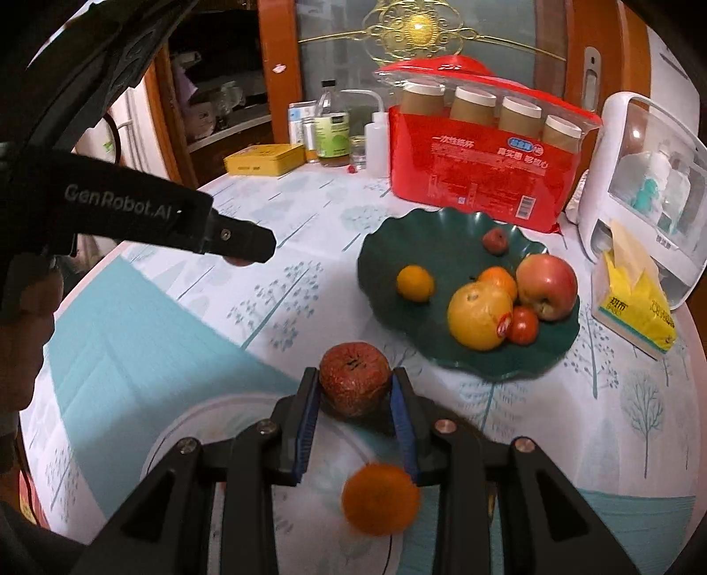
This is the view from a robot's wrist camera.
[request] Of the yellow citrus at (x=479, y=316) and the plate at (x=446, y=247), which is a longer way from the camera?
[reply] plate
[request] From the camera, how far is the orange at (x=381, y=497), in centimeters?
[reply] 11.6
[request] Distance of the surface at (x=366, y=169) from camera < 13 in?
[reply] no
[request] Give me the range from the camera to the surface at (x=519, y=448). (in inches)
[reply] 2.4
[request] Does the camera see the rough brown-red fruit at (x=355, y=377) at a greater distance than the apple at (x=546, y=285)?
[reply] no
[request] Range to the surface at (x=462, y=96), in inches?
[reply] 9.7
